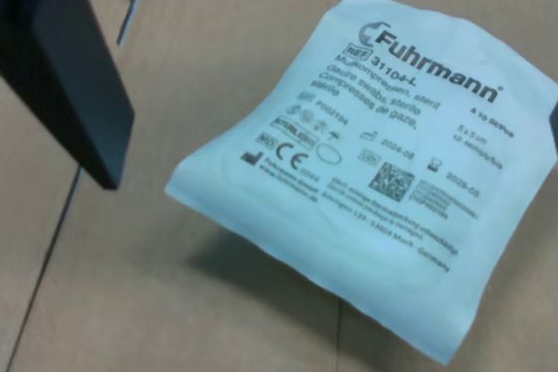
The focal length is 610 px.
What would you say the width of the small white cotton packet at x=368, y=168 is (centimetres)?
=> About 6.9cm
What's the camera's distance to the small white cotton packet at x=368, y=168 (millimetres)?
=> About 144mm
